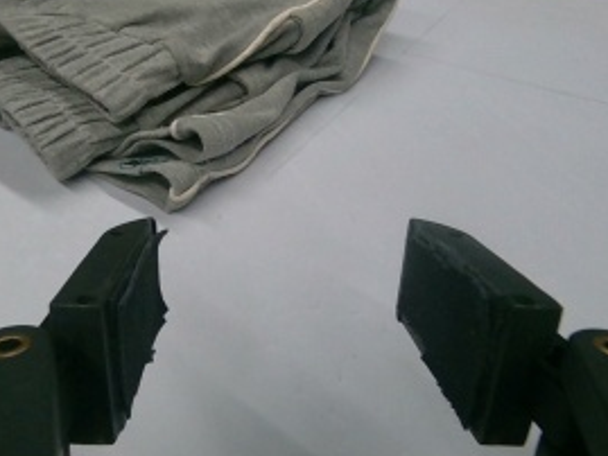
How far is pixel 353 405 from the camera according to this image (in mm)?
143

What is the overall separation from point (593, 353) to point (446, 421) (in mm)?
80

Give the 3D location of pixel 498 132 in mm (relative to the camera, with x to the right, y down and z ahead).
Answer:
(88, -44, 238)

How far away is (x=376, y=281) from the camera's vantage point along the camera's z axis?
0.574 feet

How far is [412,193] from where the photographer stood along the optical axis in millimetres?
208

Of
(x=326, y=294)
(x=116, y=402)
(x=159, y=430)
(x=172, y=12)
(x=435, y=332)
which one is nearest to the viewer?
(x=116, y=402)

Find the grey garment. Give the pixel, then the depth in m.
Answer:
(148,48), 0.213 m

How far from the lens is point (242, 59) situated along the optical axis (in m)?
0.224

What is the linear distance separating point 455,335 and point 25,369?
6.7cm

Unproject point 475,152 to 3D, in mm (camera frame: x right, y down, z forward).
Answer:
(74, -33, 227)

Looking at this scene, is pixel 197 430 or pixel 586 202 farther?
pixel 586 202

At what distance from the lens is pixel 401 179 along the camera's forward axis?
213 millimetres

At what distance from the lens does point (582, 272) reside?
7.13 inches

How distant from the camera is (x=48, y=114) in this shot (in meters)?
0.199

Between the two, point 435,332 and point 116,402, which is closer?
point 116,402

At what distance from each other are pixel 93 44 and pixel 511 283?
0.206 meters

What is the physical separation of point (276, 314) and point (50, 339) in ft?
0.339

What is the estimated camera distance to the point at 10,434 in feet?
0.159
